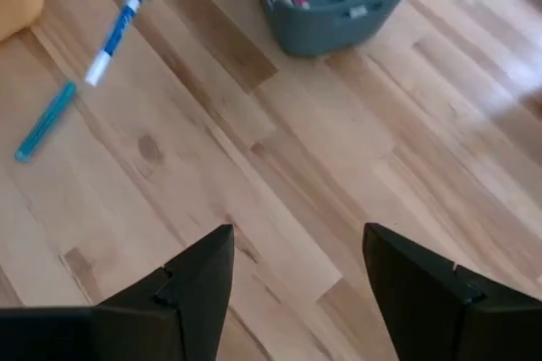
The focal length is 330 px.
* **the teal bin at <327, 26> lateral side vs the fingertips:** right
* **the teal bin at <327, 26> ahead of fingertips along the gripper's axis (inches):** 8.9
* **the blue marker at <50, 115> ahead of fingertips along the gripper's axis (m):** 0.213
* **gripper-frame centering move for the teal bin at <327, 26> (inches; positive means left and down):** [-1.5, -3.3]
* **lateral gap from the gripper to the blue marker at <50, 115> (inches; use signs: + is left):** 8.7
